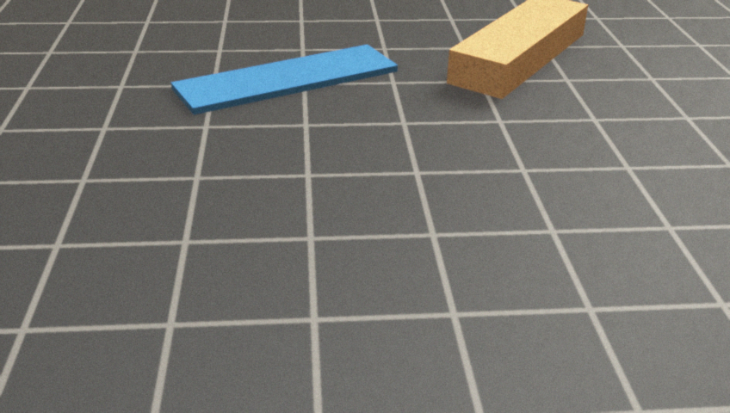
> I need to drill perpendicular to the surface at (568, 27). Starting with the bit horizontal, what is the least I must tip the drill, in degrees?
~0 degrees
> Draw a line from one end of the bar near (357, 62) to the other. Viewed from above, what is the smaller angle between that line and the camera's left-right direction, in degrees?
~29 degrees
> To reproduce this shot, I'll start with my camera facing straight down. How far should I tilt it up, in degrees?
~57 degrees
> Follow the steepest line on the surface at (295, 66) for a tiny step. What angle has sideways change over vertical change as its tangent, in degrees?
~90 degrees
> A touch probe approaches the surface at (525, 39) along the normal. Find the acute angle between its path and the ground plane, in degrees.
~90 degrees
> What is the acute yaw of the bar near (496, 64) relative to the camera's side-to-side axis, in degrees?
~56 degrees
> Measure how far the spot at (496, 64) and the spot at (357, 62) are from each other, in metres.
~0.07 m
